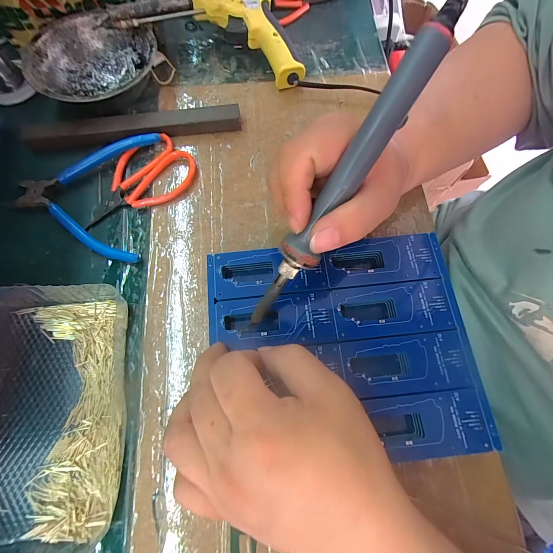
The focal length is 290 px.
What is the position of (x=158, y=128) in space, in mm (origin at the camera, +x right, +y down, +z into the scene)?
(-118, -148, 292)

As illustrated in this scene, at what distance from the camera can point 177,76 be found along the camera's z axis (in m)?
0.330

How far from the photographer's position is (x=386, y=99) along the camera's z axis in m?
0.154

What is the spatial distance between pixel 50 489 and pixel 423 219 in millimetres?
360

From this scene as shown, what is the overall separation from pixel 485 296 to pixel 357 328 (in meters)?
0.119

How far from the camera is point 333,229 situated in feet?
0.541

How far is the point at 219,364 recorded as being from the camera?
0.157m

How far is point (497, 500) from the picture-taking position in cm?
20.3

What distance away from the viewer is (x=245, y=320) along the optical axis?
0.776ft

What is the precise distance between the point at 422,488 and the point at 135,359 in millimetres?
233

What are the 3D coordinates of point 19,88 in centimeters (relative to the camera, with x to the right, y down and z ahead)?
(-28.3, -20.7, 32.1)

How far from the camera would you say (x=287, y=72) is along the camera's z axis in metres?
0.302

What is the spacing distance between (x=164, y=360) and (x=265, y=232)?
139mm

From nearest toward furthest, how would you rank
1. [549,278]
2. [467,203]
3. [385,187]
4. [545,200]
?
[385,187], [549,278], [545,200], [467,203]

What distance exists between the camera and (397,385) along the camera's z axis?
8.24 inches

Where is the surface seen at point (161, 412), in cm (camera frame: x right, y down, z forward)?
(-8.7, 10.3, 22.1)

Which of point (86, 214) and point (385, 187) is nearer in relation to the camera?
point (385, 187)

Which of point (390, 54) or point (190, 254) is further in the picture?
point (390, 54)

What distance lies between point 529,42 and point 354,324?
10.76 inches

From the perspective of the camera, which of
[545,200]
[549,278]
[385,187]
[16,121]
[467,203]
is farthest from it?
[467,203]

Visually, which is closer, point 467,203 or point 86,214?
point 86,214

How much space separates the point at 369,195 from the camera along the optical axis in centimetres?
17.3

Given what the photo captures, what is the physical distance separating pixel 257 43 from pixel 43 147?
25.0 cm
